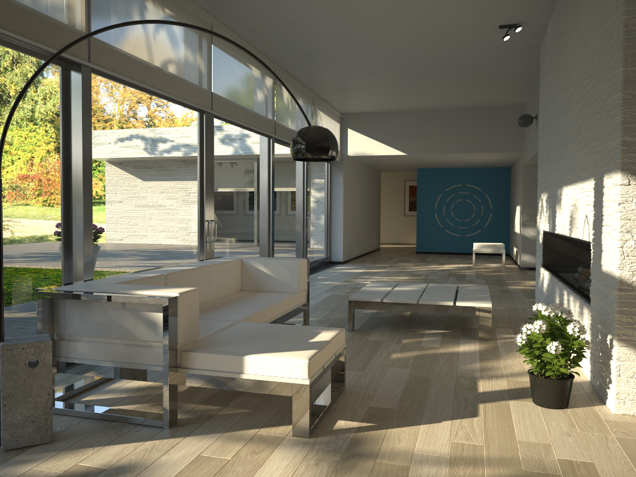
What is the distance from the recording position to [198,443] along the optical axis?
8.28 feet

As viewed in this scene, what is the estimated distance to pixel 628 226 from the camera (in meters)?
2.88

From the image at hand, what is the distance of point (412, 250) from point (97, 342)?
1306 cm

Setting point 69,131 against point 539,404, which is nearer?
point 539,404

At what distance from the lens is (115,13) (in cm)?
411

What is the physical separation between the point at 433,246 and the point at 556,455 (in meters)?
11.9

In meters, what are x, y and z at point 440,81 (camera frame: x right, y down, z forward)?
(1.85, -2.27, 8.35)

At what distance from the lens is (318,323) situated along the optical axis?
5.27 metres

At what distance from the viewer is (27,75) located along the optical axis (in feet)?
11.5

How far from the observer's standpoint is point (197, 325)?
2962 mm

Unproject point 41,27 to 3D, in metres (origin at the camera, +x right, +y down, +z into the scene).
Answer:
(-1.71, -1.26, 3.42)

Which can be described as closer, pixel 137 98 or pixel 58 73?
pixel 58 73

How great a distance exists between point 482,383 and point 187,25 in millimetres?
2697

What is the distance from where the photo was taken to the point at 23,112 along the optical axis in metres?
3.49

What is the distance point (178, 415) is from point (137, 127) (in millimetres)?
2566

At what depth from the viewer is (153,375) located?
2.80 m

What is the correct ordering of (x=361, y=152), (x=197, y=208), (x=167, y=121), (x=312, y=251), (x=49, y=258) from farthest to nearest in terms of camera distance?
(x=361, y=152) → (x=312, y=251) → (x=197, y=208) → (x=167, y=121) → (x=49, y=258)

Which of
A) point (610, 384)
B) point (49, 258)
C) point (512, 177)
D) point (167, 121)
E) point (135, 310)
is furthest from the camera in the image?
point (512, 177)

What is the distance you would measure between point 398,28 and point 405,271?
4965mm

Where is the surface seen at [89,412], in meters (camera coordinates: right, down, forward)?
(-1.16, 0.93, 2.81)

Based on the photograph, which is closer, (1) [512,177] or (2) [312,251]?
(2) [312,251]

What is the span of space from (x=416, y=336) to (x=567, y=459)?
7.68 ft

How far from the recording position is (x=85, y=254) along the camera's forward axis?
3.87 metres
